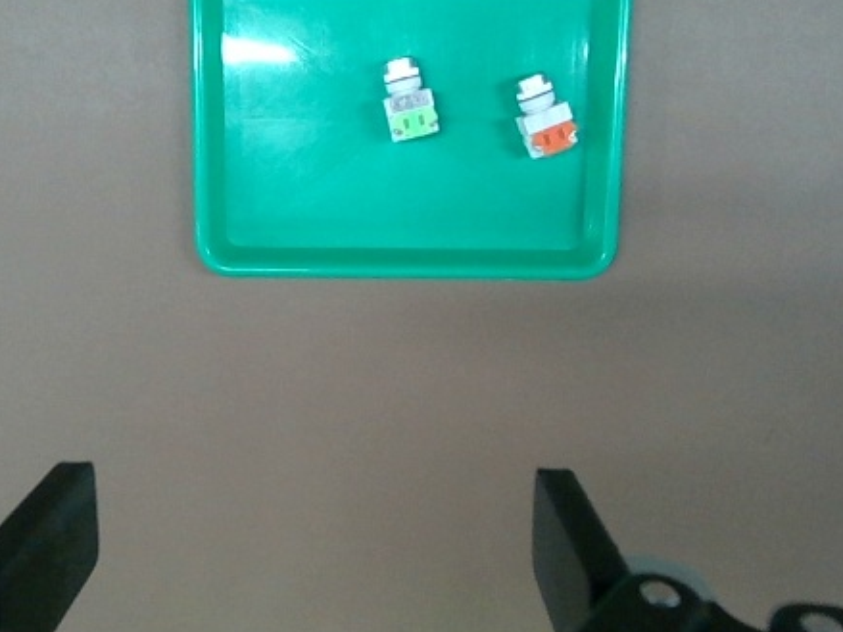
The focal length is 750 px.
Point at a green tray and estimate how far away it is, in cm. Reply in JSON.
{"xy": [308, 193], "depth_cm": 61.3}
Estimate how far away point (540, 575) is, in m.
0.146
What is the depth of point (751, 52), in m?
0.597
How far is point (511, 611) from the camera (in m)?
0.673
